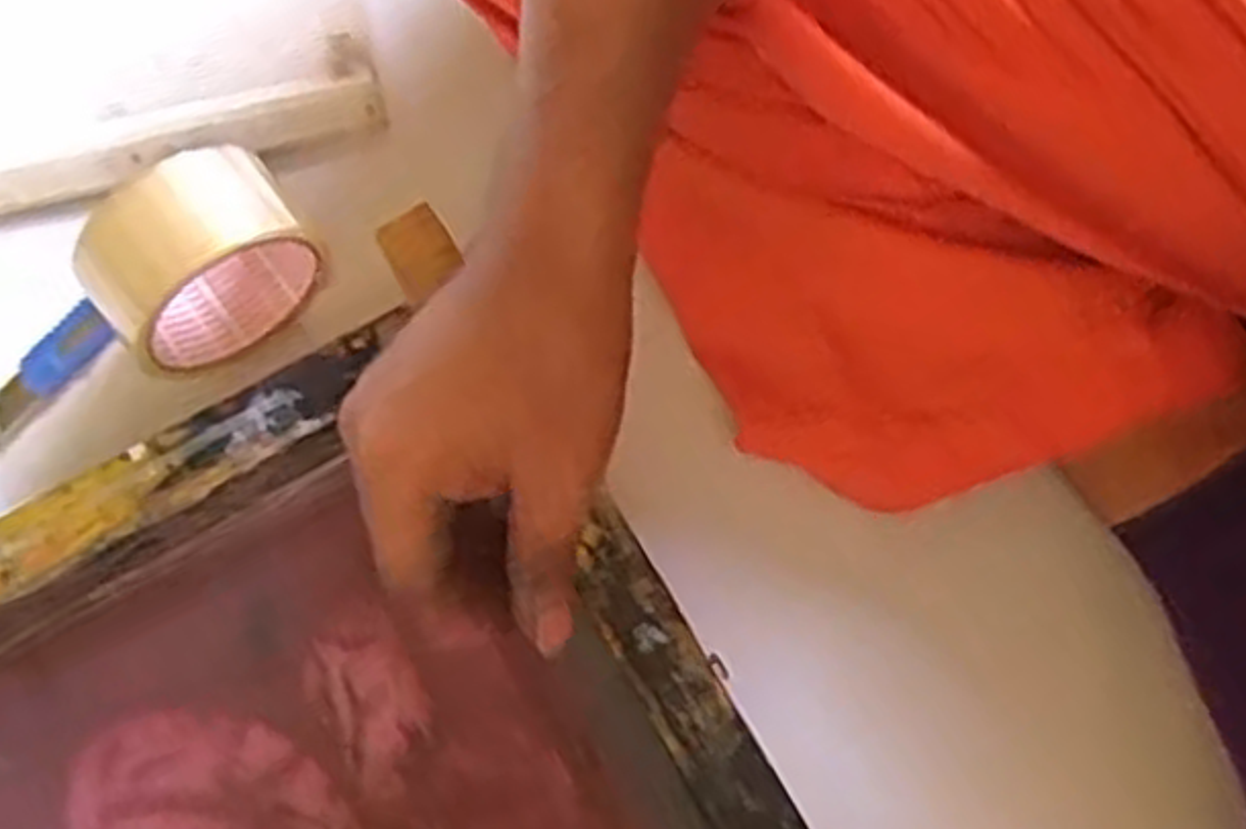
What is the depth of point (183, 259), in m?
0.53
